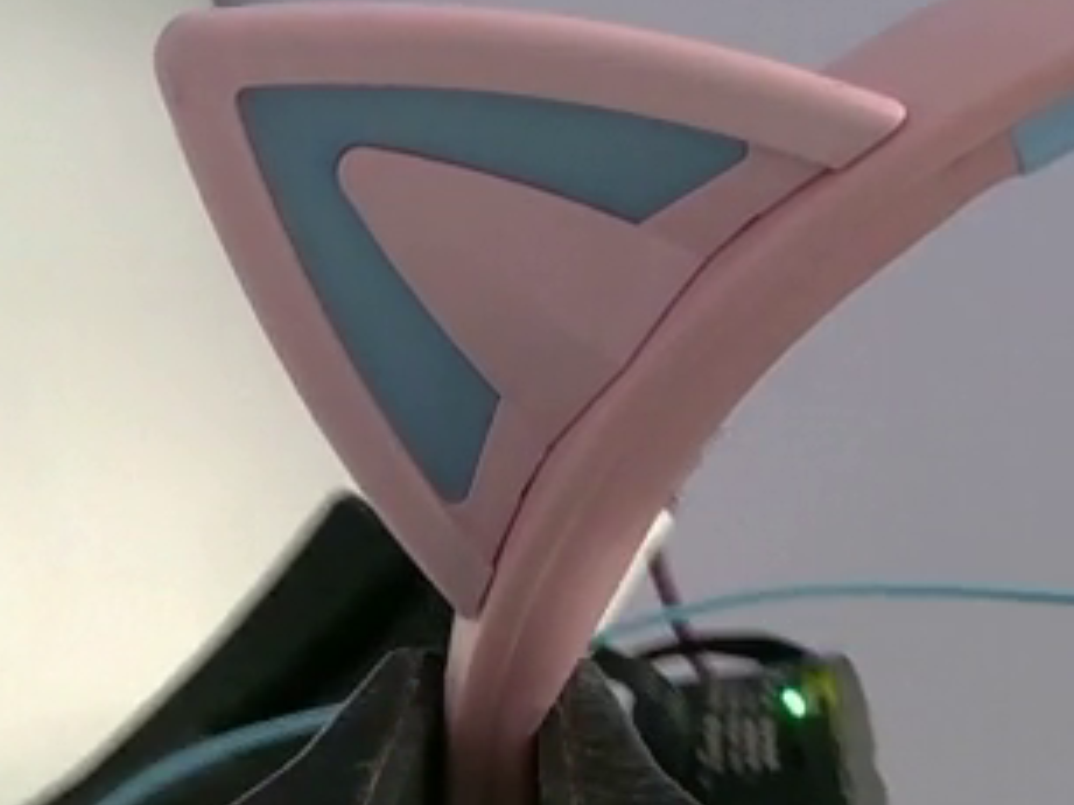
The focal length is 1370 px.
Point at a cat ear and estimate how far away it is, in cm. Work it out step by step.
Position in the image: (460, 197)
Endpoints: (279, 9), (648, 331)
Size in pixels = sqrt((648 - 279)^2 + (331 - 9)^2) = 490 px
Actual size ≈ 3.5 cm
Distance = focal length * actual size / size in pixels = 1370 * 3.5 / 490 = 9.8 cm
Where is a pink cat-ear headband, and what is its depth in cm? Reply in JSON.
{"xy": [530, 239], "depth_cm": 10.2}
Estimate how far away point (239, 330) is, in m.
0.738
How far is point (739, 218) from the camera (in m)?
0.100
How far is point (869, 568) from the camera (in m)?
0.730
